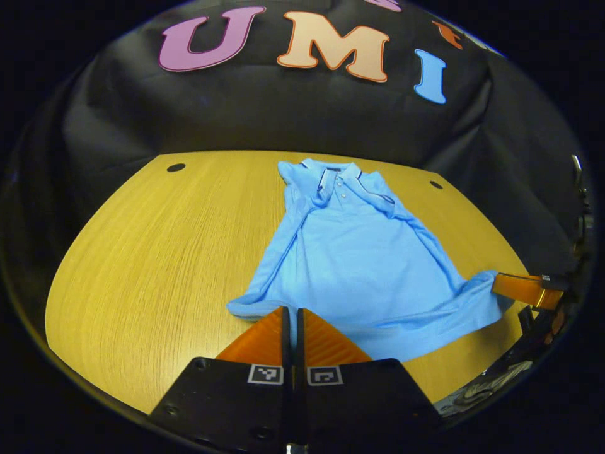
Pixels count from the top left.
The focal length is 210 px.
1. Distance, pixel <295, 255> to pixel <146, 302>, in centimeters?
Just about 21.4 centimeters.
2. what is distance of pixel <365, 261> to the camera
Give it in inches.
About 10.7 inches.
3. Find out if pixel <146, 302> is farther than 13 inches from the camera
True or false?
false
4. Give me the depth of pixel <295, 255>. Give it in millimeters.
It's roughly 268 millimeters from the lens.
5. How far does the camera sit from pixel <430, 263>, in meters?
About 0.278 meters from the camera.
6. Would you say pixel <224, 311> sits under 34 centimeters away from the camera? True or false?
true
